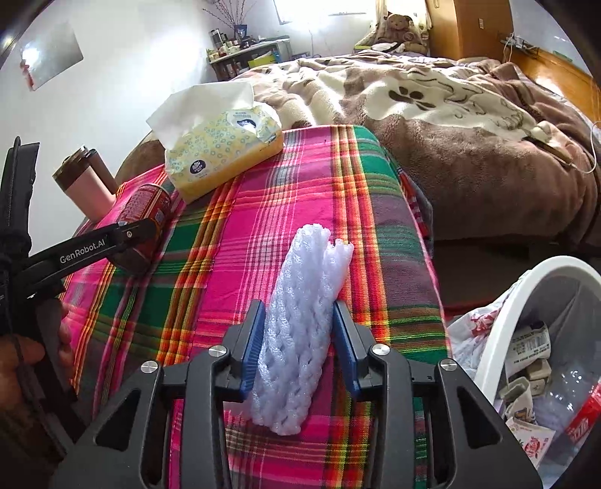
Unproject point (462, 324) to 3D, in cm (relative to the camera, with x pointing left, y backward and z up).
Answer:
(-15.2, -16.1, -6.7)

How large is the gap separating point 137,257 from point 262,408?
0.160 meters

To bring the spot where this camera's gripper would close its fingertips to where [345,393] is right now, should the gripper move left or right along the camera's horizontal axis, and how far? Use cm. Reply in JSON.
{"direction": "right", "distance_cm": 2.5}

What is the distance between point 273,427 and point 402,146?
1.357 ft

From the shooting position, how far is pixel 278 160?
0.245 meters

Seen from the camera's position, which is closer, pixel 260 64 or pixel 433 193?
pixel 433 193

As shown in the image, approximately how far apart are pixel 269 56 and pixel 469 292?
2.265m

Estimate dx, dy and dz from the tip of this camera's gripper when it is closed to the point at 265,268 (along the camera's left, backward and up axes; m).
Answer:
(0.021, -0.031, 0.024)

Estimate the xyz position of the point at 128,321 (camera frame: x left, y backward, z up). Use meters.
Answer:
(0.148, -0.159, -0.063)

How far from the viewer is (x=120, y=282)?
19.1 centimetres

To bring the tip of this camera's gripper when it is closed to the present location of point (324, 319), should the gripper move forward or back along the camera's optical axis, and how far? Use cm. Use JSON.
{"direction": "back", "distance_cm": 1.8}

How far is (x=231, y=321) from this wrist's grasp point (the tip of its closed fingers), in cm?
4.4

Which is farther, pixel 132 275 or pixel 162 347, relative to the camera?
pixel 132 275

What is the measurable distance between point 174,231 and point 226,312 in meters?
0.121

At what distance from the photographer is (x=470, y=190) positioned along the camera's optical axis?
296mm

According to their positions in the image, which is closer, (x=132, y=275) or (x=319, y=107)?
(x=132, y=275)

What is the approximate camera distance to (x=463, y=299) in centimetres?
32.2

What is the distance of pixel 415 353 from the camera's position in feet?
0.337

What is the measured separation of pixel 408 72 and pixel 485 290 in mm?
599

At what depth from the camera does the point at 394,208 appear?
0.167 metres

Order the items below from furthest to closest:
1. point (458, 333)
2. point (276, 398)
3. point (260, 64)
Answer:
point (260, 64) → point (458, 333) → point (276, 398)

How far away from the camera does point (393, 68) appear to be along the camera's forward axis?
477 millimetres

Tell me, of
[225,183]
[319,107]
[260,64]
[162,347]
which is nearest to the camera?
[162,347]

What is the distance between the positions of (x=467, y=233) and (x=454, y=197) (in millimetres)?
88

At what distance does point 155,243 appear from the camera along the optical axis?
192 millimetres

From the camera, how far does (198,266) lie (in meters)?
0.176

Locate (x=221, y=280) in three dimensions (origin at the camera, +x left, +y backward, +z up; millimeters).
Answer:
(53, -162, -22)
